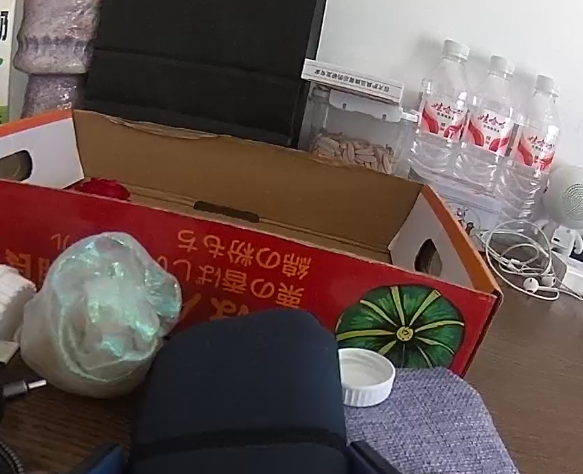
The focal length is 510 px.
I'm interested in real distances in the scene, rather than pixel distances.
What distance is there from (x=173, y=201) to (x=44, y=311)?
286 millimetres

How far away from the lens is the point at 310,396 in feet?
0.455

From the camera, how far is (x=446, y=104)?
23.35 inches

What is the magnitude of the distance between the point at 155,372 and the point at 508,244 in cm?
51.7

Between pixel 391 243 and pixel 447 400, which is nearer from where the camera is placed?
pixel 447 400

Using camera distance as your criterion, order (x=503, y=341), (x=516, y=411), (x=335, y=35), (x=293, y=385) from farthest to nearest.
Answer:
(x=335, y=35) → (x=503, y=341) → (x=516, y=411) → (x=293, y=385)

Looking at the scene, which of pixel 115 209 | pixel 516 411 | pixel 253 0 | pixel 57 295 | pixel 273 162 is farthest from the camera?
pixel 253 0

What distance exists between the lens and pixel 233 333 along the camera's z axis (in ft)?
0.548

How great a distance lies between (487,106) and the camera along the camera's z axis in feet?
1.940

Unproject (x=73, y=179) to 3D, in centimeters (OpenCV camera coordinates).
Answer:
(-19.9, -5.9, 44.3)

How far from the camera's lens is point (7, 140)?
33.9 centimetres

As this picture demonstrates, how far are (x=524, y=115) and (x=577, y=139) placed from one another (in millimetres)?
102

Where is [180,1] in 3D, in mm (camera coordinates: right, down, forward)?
(-117, -276, 536)

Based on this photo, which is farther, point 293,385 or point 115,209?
point 115,209

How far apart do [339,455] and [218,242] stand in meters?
0.120

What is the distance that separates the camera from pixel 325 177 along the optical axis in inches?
17.28

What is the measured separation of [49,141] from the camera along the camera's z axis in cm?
39.9

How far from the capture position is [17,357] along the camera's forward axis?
204mm

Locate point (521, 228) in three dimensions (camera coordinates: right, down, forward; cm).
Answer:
(30.2, -2.2, 62.6)

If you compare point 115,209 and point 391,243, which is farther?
point 391,243

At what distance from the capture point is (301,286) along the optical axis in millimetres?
225

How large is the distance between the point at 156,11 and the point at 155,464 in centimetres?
54.8

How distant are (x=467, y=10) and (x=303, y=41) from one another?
9.58 inches
